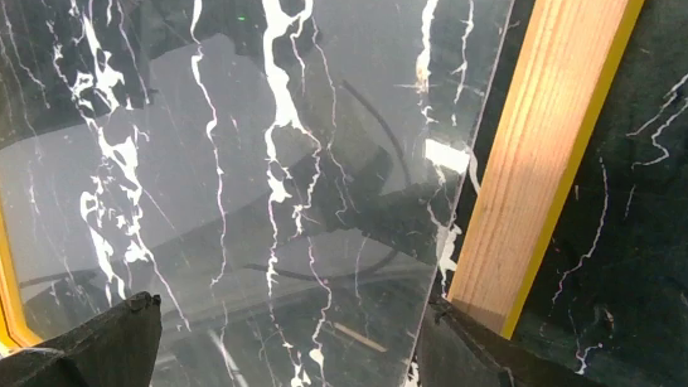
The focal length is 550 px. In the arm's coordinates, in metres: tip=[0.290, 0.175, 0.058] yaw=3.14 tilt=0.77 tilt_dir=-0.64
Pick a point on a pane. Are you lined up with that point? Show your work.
Pane: pixel (227, 150)
Going straight down, the gripper lands at: (370, 248)
Gap right in the picture ≈ -0.063 m
Gap up in the picture ≈ 0.023 m
Picture right, in the arm's axes = (cos(yaw), sin(yaw)) = (cos(3.14), sin(3.14)) = (-1.000, 0.002)
Picture up, in the arm's axes = (-sin(yaw), cos(yaw)) = (-0.002, -1.000)
Move = gap right × picture right + gap up × picture up = -0.063 × (-1.000, 0.002) + 0.023 × (-0.002, -1.000) = (0.063, -0.023) m
New position = tip + move = (0.290, 0.175) + (0.063, -0.023) = (0.353, 0.152) m
Length of the move = √(0.063² + (-0.023)²) = 0.067 m
Lined up (within 0.02 m)? 0.067 ≥ 0.02, so no
